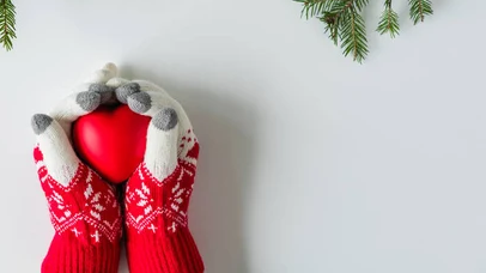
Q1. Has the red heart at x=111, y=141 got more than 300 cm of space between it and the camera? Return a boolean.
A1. False

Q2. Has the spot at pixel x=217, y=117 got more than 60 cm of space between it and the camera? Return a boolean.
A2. True

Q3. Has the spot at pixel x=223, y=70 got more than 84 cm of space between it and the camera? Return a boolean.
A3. True

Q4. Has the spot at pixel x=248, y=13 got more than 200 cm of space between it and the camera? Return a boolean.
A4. False

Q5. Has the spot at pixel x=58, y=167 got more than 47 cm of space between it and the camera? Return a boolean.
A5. True

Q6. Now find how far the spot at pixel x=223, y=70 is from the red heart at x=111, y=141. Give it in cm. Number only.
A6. 15

